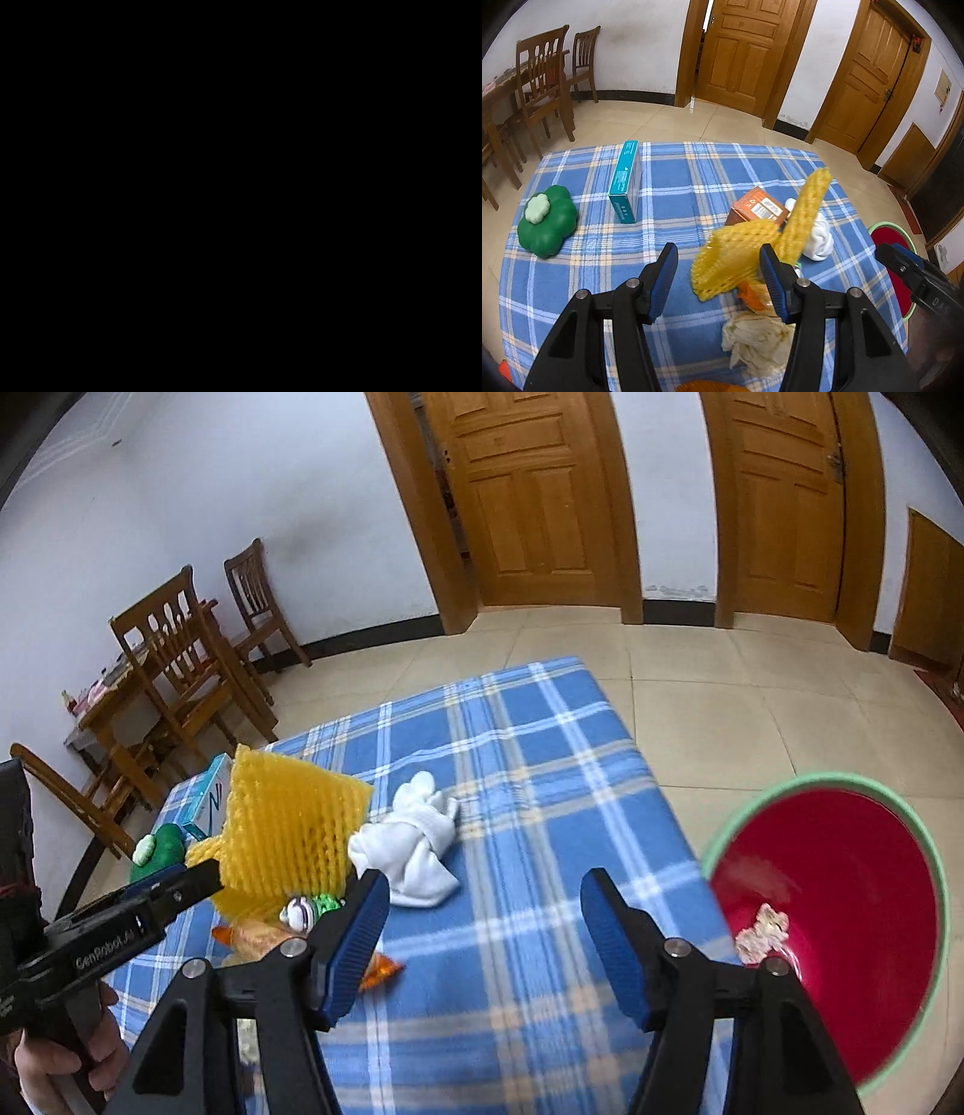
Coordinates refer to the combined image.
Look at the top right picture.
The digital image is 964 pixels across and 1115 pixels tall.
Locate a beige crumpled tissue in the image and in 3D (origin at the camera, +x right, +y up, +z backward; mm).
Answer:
(756, 341), at (25, -101, -102)

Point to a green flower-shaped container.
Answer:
(547, 221)

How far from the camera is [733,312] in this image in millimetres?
147

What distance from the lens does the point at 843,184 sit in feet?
4.44

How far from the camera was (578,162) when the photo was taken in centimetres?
22.6

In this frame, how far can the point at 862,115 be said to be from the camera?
1.49m

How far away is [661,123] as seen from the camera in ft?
4.55

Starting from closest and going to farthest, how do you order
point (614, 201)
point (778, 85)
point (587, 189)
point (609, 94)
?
1. point (614, 201)
2. point (587, 189)
3. point (778, 85)
4. point (609, 94)

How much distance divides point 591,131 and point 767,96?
1.65m

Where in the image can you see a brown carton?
(758, 206)

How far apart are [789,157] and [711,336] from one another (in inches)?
12.50

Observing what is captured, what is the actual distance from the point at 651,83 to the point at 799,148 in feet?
5.09

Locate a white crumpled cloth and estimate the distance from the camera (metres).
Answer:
(821,238), 0.170 metres

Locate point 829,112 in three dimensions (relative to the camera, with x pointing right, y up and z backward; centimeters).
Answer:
(116.0, 92.2, -156.5)

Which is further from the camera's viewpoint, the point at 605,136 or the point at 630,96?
the point at 630,96

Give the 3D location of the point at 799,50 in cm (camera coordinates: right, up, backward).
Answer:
(63.7, 120.8, -103.1)

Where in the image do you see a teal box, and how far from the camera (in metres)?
(627, 181), 0.161 metres

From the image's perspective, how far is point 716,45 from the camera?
1349 mm

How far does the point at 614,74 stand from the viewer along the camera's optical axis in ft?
4.46

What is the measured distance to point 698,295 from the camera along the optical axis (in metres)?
0.15

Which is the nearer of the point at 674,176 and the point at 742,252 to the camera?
the point at 742,252

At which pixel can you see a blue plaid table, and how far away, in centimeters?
[669,181], 23.6 centimeters

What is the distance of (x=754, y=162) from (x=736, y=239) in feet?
0.67
